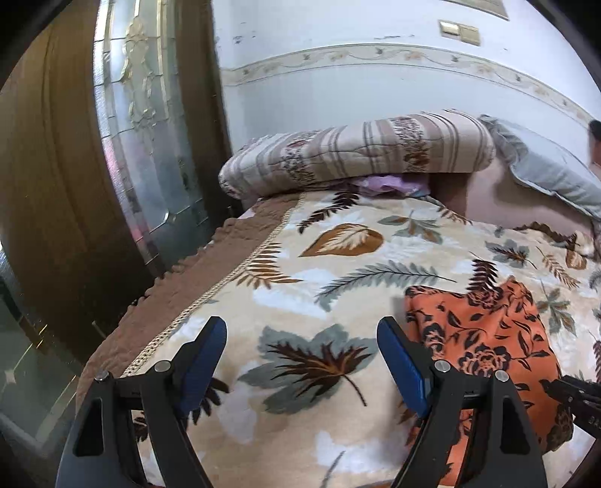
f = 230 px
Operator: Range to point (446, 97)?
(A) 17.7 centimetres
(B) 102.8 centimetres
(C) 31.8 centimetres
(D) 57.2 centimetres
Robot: (D)
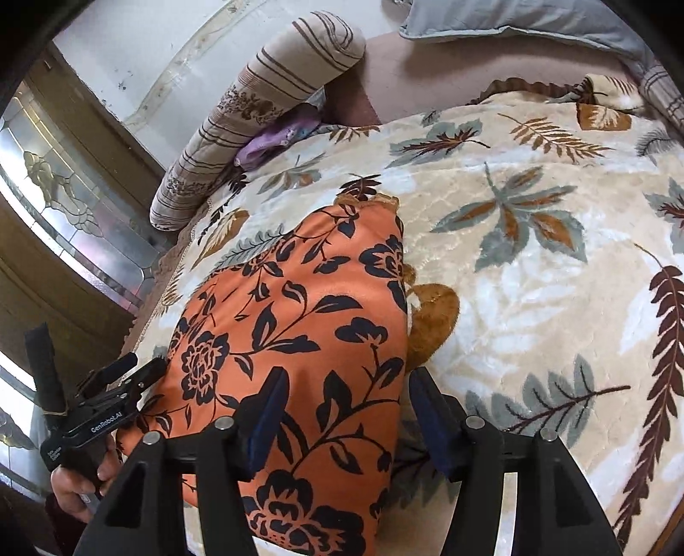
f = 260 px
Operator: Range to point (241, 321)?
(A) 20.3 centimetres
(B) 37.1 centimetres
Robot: (A)
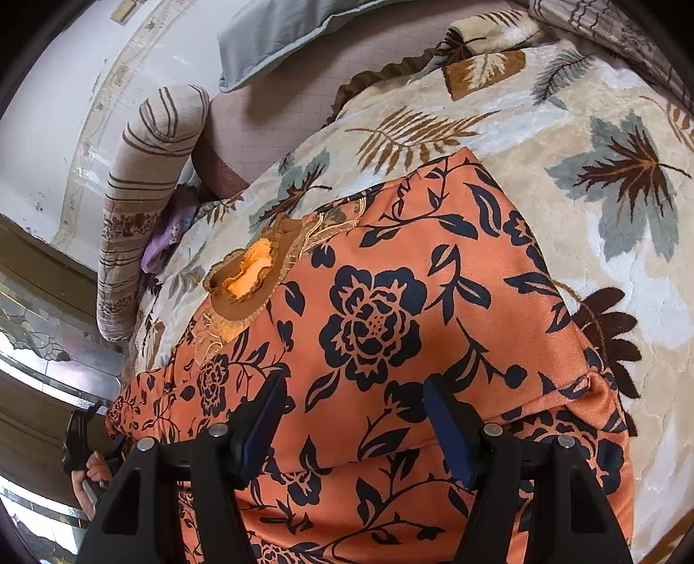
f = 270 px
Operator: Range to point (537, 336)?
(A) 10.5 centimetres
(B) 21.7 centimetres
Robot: (A)
